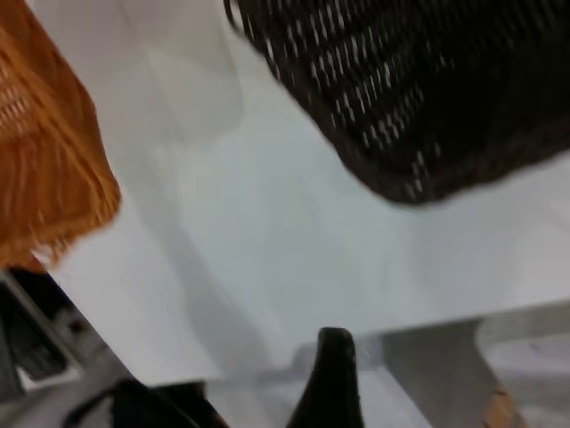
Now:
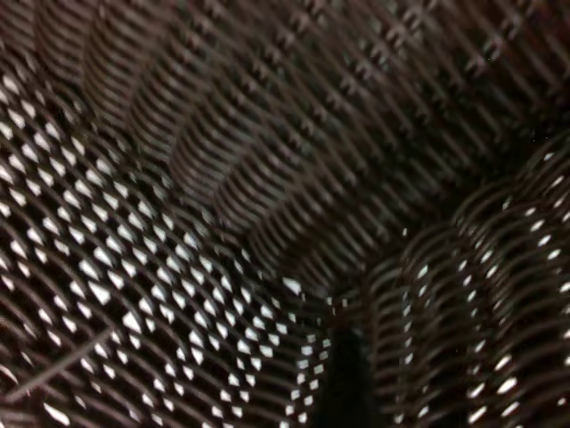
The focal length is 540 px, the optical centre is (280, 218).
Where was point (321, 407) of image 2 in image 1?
on the gripper
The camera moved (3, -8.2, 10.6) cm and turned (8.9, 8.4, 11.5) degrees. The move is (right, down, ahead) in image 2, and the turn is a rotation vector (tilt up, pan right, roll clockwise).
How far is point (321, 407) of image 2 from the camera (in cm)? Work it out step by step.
Match in image 1: it moves with the camera, so can't triangulate
Estimated depth ≈ 9.4 cm
